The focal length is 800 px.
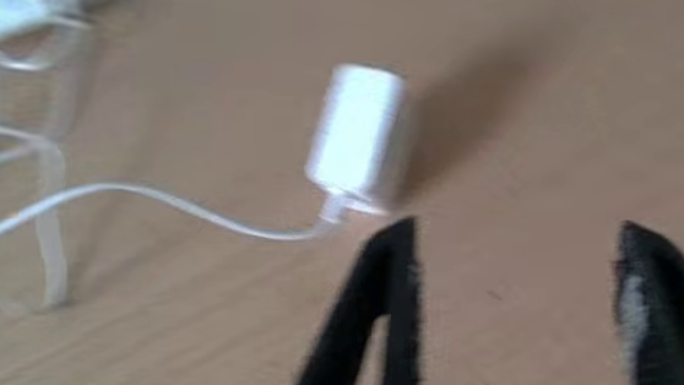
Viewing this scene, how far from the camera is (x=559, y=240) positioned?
38.2 cm

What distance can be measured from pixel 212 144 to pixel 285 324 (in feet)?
0.418

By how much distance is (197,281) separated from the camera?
1.352 ft

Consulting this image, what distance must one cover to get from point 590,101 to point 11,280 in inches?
12.60

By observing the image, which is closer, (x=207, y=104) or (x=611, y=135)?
(x=611, y=135)

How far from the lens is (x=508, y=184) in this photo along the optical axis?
40.9cm

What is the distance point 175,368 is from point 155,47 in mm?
224

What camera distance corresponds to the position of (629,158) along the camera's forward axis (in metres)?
0.404

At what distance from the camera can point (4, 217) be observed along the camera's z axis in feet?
1.505

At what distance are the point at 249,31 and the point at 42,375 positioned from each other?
0.238m

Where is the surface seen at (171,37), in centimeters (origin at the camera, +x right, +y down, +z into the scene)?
(-10.3, -9.4, 52.7)

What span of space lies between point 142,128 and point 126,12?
101mm

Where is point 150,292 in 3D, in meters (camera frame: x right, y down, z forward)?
(-0.095, 0.051, 0.414)

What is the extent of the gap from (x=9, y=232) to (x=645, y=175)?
33.7 cm

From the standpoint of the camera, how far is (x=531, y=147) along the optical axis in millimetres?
421

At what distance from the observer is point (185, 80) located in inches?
19.78

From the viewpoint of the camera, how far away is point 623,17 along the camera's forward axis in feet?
1.528

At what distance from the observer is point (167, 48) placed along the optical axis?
0.522m

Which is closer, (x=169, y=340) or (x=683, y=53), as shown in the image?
(x=169, y=340)

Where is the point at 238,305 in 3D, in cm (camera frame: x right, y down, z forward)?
(-4.9, 5.6, 39.9)
